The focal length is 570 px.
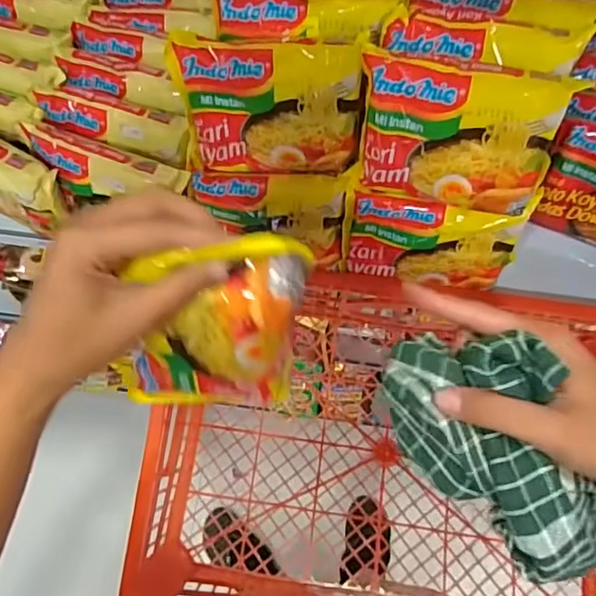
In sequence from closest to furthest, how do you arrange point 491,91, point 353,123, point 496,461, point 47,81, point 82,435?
point 496,461, point 491,91, point 353,123, point 47,81, point 82,435

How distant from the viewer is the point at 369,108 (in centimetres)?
36.6

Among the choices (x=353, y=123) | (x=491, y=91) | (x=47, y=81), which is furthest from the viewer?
(x=47, y=81)

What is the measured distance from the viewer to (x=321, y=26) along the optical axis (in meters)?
0.376

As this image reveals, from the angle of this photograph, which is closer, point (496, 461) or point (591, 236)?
point (496, 461)

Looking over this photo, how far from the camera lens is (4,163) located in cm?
41.9

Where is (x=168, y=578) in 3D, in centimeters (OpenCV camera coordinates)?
(-11.3, 24.2, 50.6)

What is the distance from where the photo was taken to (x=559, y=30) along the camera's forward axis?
13.85 inches

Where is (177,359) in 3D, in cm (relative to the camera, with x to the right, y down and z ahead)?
(-6.8, 3.5, 32.1)

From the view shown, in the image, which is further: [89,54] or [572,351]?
[89,54]

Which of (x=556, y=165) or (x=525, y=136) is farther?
(x=556, y=165)

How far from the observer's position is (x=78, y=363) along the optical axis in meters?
0.270

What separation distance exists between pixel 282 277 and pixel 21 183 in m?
0.256

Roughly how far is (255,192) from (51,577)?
1.192 meters

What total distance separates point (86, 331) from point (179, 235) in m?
0.063

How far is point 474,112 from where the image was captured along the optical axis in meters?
0.347

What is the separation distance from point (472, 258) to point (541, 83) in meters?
0.144

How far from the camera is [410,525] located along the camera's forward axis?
0.564 metres

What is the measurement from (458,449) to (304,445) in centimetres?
30.2

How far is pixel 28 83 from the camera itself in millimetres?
432

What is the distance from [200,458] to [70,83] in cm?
36.9

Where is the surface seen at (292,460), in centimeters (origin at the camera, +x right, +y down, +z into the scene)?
(-0.6, 16.0, 57.7)

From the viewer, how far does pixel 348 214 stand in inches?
17.19
